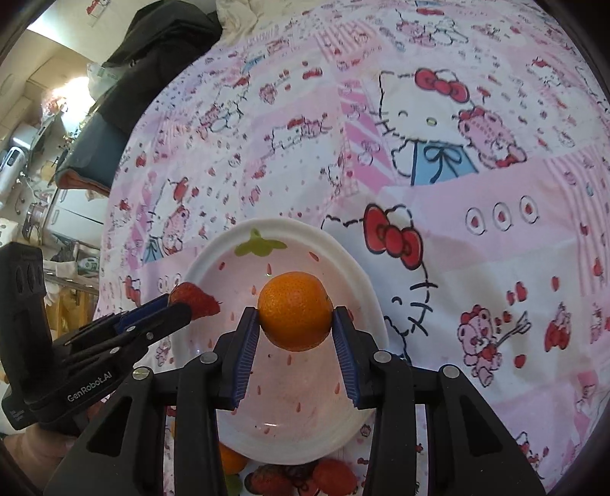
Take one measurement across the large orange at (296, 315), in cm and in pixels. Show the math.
Physical size ≈ 4.3 cm
Edge pixels: (290, 272), (301, 350)
Size in the image = √((301 - 290)² + (350 - 272)²) = 79 px
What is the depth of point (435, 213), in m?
0.13
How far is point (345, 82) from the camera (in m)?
0.20
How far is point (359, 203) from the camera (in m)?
0.15
